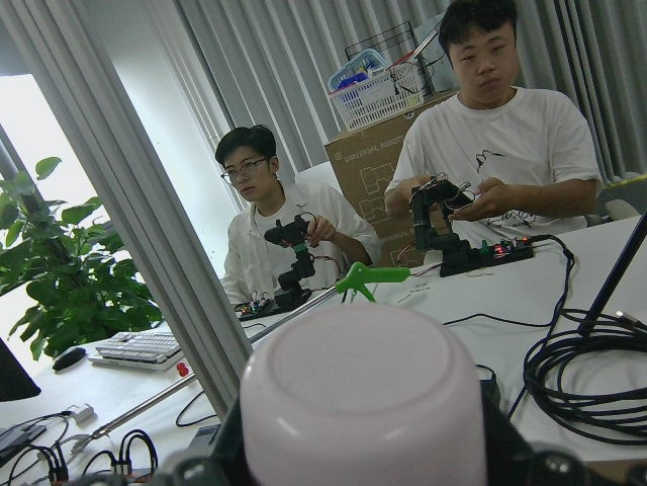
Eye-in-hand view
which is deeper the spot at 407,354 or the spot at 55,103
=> spot at 55,103
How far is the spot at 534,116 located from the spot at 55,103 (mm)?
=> 1250
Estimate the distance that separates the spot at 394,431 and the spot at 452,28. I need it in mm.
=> 1223
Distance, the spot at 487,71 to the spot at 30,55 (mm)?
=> 1074
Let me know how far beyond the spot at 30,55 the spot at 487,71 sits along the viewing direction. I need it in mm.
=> 802
